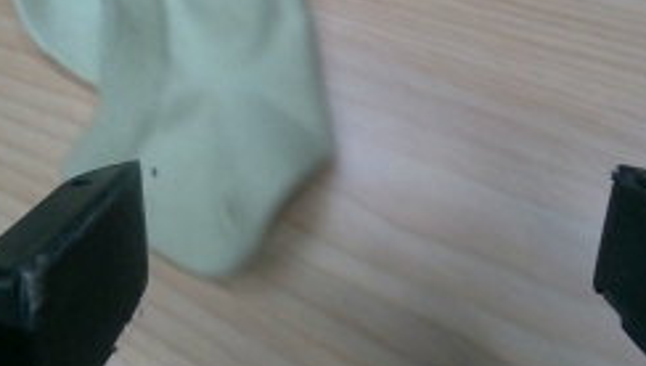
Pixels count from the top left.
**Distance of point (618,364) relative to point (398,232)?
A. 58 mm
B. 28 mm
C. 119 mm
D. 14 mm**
A.

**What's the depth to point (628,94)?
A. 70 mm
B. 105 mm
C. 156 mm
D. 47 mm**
C.

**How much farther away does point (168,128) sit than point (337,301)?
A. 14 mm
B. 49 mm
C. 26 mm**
C.

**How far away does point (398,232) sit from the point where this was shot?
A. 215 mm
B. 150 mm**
B.

